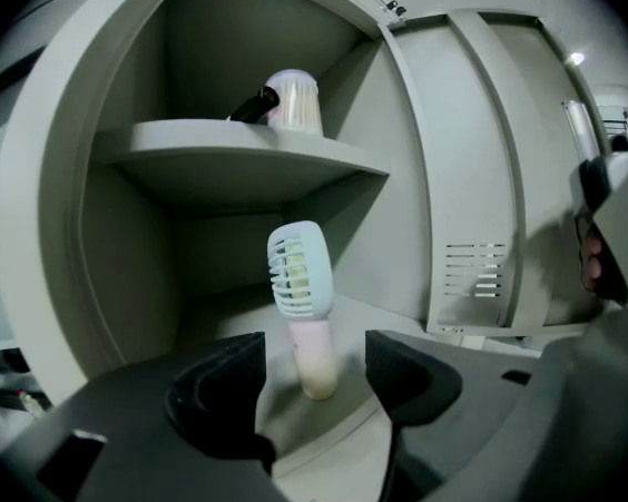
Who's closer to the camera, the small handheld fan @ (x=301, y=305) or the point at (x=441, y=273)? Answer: the small handheld fan @ (x=301, y=305)
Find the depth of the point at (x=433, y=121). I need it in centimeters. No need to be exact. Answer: 14cm
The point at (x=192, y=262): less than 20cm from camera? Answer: no
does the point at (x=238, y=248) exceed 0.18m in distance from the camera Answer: yes
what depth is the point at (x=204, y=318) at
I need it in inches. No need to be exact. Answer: 10in
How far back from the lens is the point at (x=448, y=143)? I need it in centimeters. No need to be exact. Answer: 13cm
